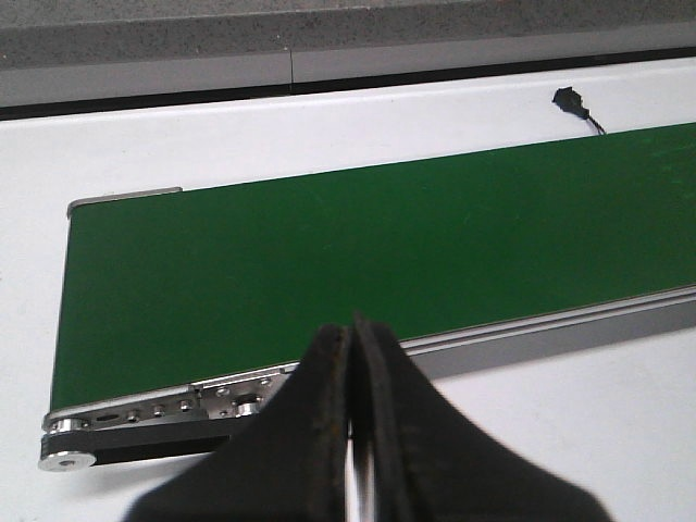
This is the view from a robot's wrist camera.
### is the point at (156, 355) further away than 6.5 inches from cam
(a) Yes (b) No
a

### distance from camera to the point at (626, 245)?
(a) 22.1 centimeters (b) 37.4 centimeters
b

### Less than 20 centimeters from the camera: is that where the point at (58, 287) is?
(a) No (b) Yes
a

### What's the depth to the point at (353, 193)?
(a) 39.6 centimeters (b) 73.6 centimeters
a

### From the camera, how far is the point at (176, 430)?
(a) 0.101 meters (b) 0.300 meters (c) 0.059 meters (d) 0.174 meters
b

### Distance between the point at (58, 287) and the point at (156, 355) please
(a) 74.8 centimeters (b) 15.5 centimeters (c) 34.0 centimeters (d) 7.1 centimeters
b

